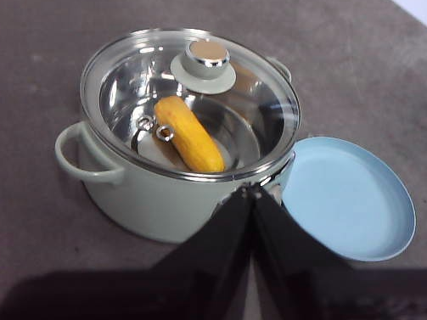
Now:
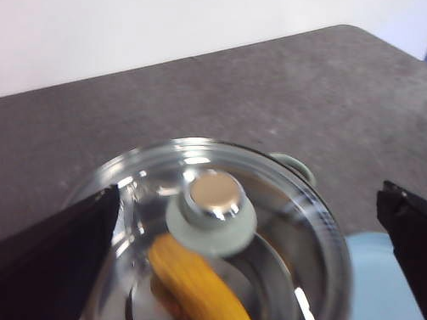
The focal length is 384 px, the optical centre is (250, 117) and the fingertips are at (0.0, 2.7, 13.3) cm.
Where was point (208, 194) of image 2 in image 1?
[203, 52]
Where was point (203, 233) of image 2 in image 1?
[195, 78]
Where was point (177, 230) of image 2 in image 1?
[177, 75]
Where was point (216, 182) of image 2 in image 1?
[210, 46]
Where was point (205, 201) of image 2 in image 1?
[200, 55]
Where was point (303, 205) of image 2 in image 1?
[277, 91]
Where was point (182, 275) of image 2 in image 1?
[176, 119]
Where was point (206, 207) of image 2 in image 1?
[200, 58]
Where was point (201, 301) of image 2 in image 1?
[187, 138]
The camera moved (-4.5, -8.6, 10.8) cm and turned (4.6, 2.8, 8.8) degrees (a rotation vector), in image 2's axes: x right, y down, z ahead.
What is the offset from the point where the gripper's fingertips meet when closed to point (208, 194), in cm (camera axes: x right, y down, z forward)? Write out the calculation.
In image 1: (203, 52)
Lens distortion: small
Corrected for the turn = (203, 52) rotated by (-4.6, -2.8, -8.8) degrees = (177, 92)
Shift in y = 92 - 194 = -102 px
Pixels from centre = 92 - 117 = -25 px
Depth = (focal length * move down - pixels from centre * move ahead) / shift = (384 * (-8.6) - (-25) * 10.8) / (-102) = (-3302.4 - (-270)) / (-102) = -3032.4 / (-102) = 29.7 cm
Right of the camera = (x - centre x) * depth / focal length = (208 - 250) * 29.7 / 384 = -3.2 cm
Down from the camera = (y - centre y) * depth / focal length = (194 - 117) * 29.7 / 384 = 6.0 cm
From the fingertips = (right, down, depth) - fingertips = (-3.2, 6.0, 29.7) - (0.0, 2.7, 13.3) = (-3.2, 3.3, 16.4) cm
Between the fingers? no
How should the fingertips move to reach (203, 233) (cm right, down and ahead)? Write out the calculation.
In image 1: (195, 78)
Lens distortion: small
Corrected for the turn = (195, 78) rotated by (-4.6, -2.8, -8.8) degrees = (173, 119)
Shift in y = 119 - 233 = -114 px
Pixels from centre = 119 - 117 = 2 px
Depth = (focal length * move down - pixels from centre * move ahead) / shift = (384 * (-8.6) - 2 * 10.8) / (-114) = (-3302.4 - 21.6) / (-114) = -3324 / (-114) = 29.2 cm
Right of the camera = (x - centre x) * depth / focal length = (203 - 250) * 29.2 / 384 = -3.6 cm
Down from the camera = (y - centre y) * depth / focal length = (233 - 117) * 29.2 / 384 = 8.8 cm
From the fingertips = (right, down, depth) - fingertips = (-3.6, 8.8, 29.2) - (0.0, 2.7, 13.3) = (-3.6, 6.1, 15.9) cm
Between the fingers? no
